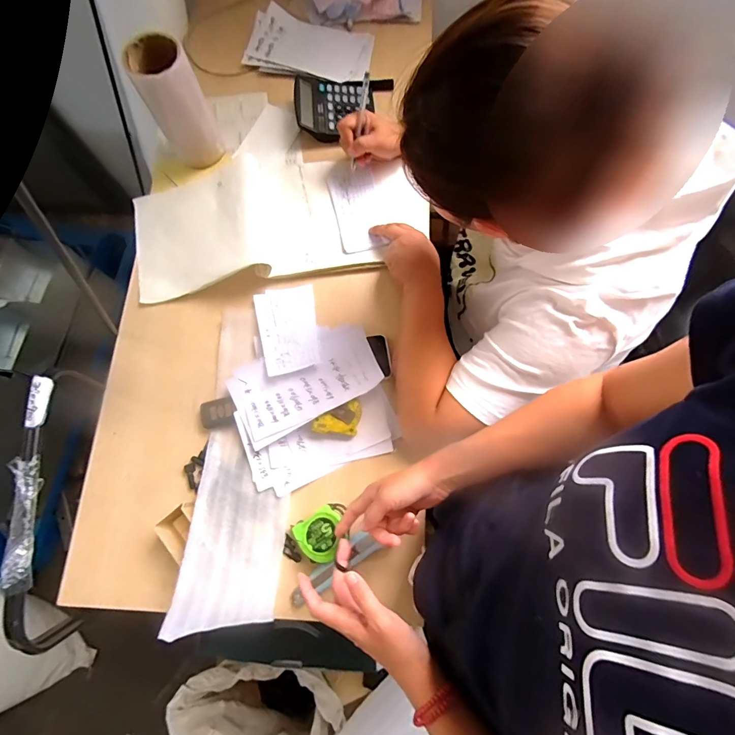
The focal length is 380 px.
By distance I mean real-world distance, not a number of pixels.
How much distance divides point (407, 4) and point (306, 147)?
38.1cm

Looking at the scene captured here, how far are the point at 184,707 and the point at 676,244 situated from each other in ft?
3.792

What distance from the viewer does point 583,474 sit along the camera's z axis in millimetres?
205

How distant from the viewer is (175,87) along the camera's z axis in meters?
0.552

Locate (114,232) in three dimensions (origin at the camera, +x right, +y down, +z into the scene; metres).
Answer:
(-0.977, -0.521, 1.464)

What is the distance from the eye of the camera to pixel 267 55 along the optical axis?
0.757m

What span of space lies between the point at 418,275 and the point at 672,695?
1.658 feet

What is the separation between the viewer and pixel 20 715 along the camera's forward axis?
1.026 meters

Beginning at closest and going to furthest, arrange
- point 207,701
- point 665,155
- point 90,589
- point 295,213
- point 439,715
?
point 439,715 → point 665,155 → point 90,589 → point 295,213 → point 207,701

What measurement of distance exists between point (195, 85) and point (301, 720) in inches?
58.65

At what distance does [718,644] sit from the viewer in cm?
13.7

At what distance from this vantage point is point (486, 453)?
0.403 metres

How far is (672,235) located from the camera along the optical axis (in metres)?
0.391

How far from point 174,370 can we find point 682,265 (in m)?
0.692

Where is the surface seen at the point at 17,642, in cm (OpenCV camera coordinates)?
(-37.5, 29.5, 40.7)

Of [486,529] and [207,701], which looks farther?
[207,701]

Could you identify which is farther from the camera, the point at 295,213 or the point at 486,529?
the point at 295,213

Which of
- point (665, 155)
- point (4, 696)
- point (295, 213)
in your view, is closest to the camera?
point (665, 155)

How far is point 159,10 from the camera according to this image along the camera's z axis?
2.296ft

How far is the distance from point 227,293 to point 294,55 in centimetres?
52.7

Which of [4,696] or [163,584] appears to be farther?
[4,696]

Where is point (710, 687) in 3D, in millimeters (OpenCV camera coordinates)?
(122, 114, 135)

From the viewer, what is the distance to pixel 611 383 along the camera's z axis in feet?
1.142
